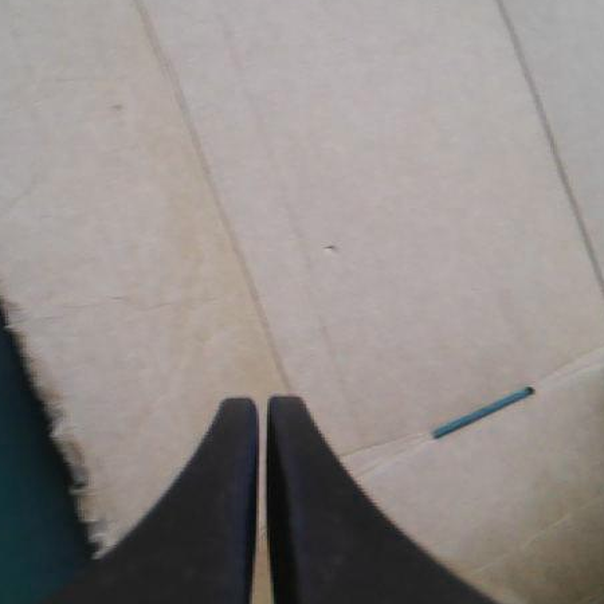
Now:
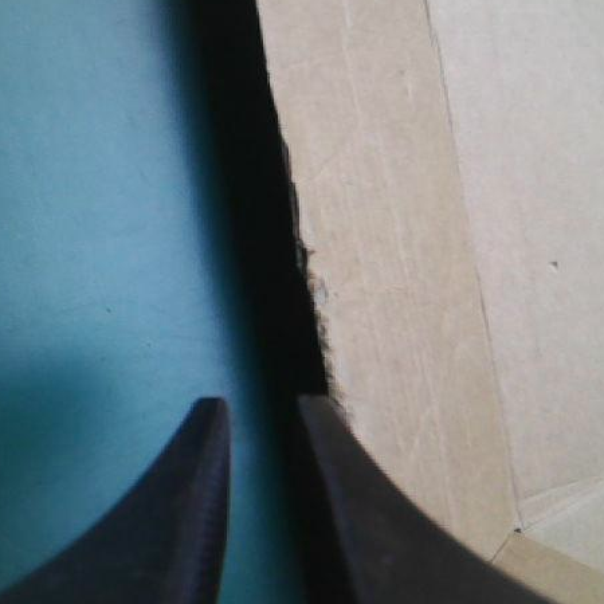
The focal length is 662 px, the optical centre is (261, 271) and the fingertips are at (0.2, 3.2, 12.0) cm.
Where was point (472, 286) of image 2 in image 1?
[235, 281]
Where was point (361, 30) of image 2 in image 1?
[56, 80]
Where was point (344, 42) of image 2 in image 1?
[32, 95]
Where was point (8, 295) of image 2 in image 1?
out of view
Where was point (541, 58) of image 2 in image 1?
[290, 61]
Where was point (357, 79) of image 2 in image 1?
[53, 124]
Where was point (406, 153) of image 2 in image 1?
[124, 177]
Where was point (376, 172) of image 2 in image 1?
[82, 200]
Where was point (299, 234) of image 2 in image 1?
out of view
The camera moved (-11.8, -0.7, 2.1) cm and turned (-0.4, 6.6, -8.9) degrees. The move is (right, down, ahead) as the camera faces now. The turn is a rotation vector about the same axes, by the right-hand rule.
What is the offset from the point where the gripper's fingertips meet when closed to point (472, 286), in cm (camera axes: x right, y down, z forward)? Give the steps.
Match in image 1: (235, 281)
Lens distortion: small
Corrected for the turn = (235, 281) rotated by (0.4, -6.6, 8.9) degrees = (157, 266)
Shift in x = 157 - 472 = -315 px
Pixels from centre = 157 - 261 = -104 px
Depth = (focal length · move right - pixels from centre · move ahead) / shift = (662 · (-11.8) - (-104) · 2.1) / (-315) = (-7811.6 - (-218.4)) / (-315) = -7593.2 / (-315) = 24.1 cm
Right of the camera = (x - centre x) · depth / focal length = (472 - 261) · 24.1 / 662 = 7.7 cm
Down from the camera = (y - centre y) · depth / focal length = (286 - 271) · 24.1 / 662 = 0.5 cm
Offset = (right, down, depth) - fingertips = (7.7, 0.5, 24.1) - (0.2, 3.2, 12.0) = (7.5, -2.7, 12.1) cm
Between the fingers? no
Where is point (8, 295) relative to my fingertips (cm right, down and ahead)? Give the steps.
Match in image 1: out of view, so can't triangulate
Depth ≈ 17.1 cm
Right of the camera = (x - centre x) · depth / focal length = (8 - 261) · 17.1 / 662 = -6.5 cm
Down from the camera = (y - centre y) · depth / focal length = (295 - 271) · 17.1 / 662 = 0.6 cm
Offset = (right, down, depth) - fingertips = (-6.5, 0.6, 17.1) - (0.2, 3.2, 12.0) = (-6.7, -2.6, 5.1) cm
Between the fingers? no
